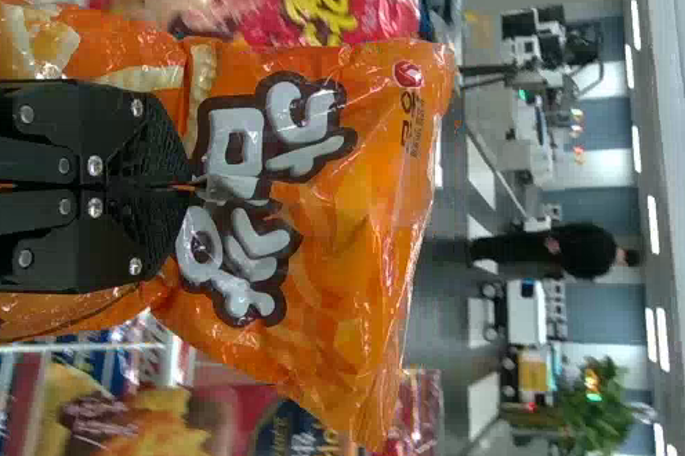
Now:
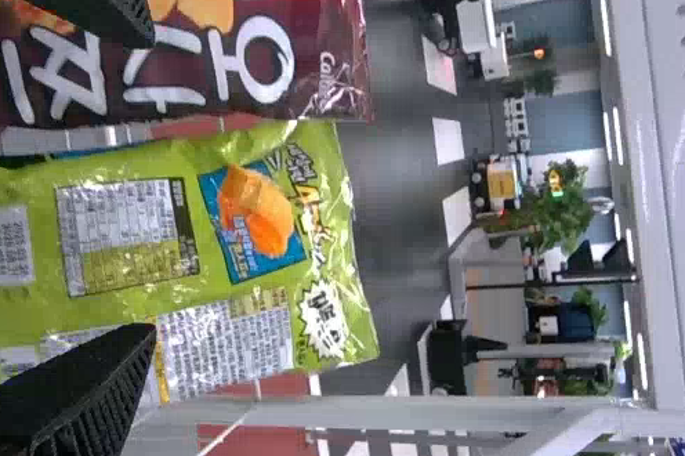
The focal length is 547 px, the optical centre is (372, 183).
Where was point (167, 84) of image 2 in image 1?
out of view
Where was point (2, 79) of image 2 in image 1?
out of view
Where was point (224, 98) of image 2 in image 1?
out of view
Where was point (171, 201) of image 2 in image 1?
out of view
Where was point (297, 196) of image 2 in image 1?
out of view
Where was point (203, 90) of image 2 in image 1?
out of view
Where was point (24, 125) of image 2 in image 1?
out of view
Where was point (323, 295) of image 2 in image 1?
out of view
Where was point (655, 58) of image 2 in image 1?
out of view
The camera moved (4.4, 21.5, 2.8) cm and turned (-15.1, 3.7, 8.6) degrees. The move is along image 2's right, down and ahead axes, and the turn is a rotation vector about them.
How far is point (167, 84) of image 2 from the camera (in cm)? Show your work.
In image 1: out of view, so can't triangulate
Estimated depth ≈ 30.3 cm
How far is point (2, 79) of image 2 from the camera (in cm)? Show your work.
In image 1: out of view, so can't triangulate
Estimated depth ≈ 28.3 cm
